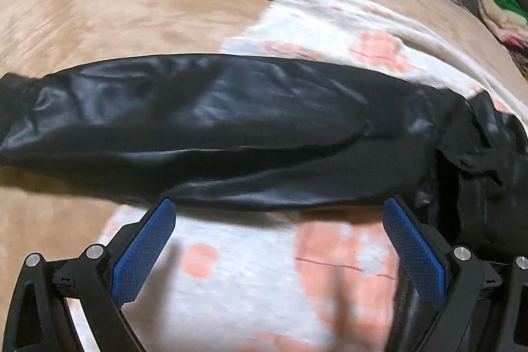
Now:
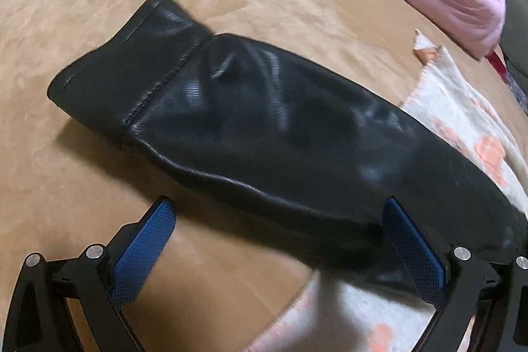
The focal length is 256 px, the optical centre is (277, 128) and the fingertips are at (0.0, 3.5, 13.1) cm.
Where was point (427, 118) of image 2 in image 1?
[252, 46]
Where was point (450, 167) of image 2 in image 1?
[281, 78]
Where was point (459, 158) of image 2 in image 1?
[299, 65]
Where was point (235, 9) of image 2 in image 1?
[73, 49]
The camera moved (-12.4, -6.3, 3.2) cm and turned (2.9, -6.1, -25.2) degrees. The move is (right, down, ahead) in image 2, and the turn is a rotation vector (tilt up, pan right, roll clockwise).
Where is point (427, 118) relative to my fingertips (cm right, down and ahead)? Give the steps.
Match in image 1: (252, 46)
Lens distortion: too large to triangulate
Depth ≈ 24.5 cm
Right of the camera ≈ 16.4 cm
Down from the camera ≈ -1.1 cm
From the fingertips = (right, down, depth) - fingertips = (16.4, -1.1, 24.5) - (0.0, 3.5, 13.1) = (16.4, -4.6, 11.4) cm
Between the fingers? no
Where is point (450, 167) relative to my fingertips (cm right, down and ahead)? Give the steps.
Match in image 1: (281, 78)
Lens distortion: too large to triangulate
Depth ≈ 19.2 cm
Right of the camera ≈ 15.8 cm
Down from the camera ≈ 3.6 cm
From the fingertips = (right, down, depth) - fingertips = (15.8, 3.6, 19.2) - (0.0, 3.5, 13.1) = (15.8, 0.1, 6.1) cm
Between the fingers? no
